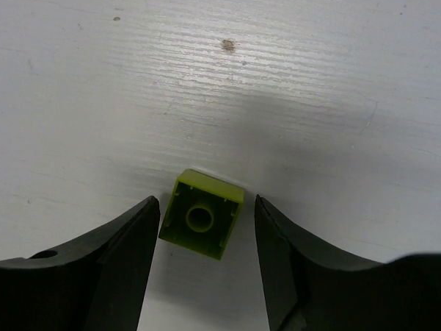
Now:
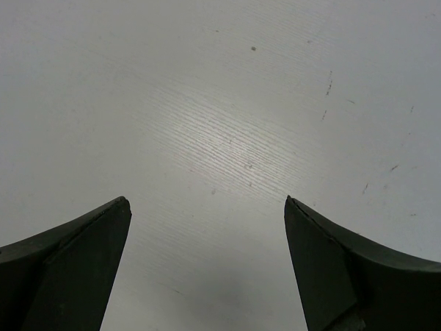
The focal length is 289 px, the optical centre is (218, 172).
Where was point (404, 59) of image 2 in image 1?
out of view
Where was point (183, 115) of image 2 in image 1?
hidden
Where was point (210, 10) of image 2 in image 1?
out of view
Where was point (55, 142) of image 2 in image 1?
out of view
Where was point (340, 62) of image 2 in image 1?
out of view
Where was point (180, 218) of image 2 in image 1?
out of view
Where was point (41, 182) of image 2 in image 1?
out of view
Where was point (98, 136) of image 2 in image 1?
out of view
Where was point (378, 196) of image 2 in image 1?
out of view
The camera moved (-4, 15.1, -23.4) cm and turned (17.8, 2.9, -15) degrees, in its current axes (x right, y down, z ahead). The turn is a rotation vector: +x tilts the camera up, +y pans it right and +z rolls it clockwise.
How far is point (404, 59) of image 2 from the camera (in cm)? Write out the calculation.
Same point in image 1: out of view, so can't triangulate
Estimated depth ≈ 36.9 cm
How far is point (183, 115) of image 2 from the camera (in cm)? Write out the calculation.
Same point in image 1: hidden, so can't triangulate
Estimated depth ≈ 37.9 cm
